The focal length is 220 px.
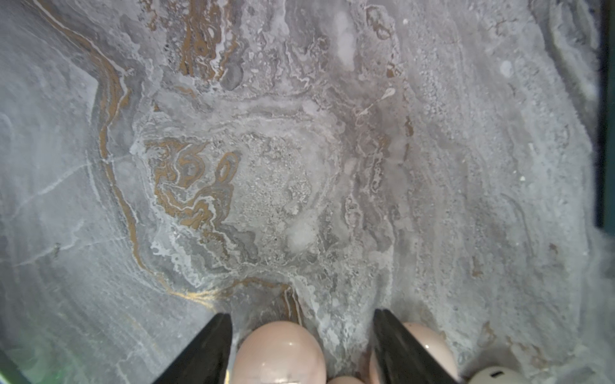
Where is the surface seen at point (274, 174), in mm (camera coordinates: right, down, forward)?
(-16, -12, 124)

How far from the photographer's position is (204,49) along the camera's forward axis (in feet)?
0.391

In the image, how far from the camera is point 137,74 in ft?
0.378

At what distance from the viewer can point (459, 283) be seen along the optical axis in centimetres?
13.8

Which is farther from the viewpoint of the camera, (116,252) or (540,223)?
(540,223)

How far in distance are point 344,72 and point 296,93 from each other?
32mm

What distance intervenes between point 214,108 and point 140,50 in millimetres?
47

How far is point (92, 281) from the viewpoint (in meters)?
0.112

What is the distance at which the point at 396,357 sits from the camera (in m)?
0.074

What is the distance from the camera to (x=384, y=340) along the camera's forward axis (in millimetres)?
84

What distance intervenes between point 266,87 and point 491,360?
0.705 feet

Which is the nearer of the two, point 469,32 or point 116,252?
point 116,252

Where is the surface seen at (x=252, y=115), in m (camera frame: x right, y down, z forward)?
(-0.028, -0.043, 0.122)

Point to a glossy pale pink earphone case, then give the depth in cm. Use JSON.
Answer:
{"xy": [280, 353], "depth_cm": 11.0}

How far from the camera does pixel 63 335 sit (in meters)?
0.110

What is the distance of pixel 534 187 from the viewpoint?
0.480 feet
